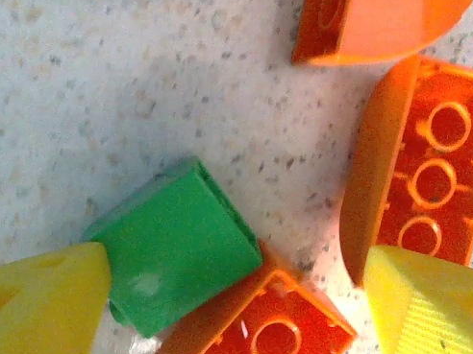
Suppose the robot picks up the green brick at x=174, y=246, then the red-orange brick at x=261, y=332. Which way does its hand move between the picks, left or right?
right
If the arm adds an item to the left end of the row formed by the green brick at x=174, y=246 and the red-orange brick at x=261, y=332, which one does it go next to, the green brick at x=174, y=246 or the red-orange brick at x=261, y=332?
the green brick
